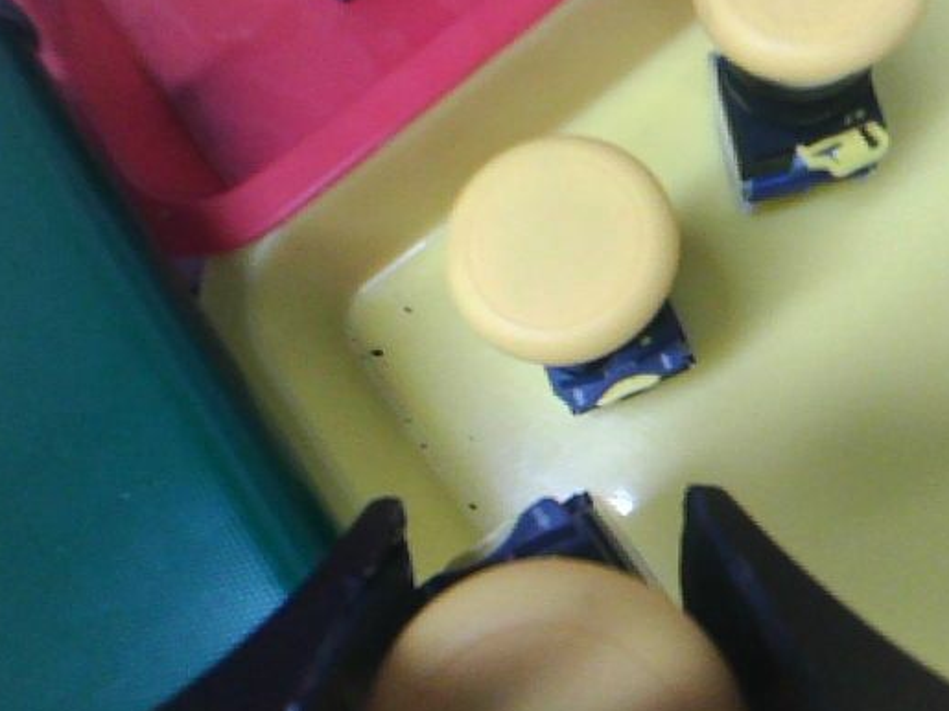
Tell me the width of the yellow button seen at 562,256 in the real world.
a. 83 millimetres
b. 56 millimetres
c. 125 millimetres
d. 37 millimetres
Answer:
d
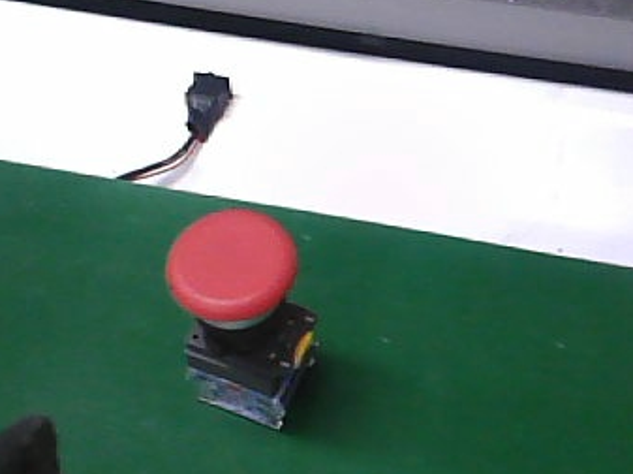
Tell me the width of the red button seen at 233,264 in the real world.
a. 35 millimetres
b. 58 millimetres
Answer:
a
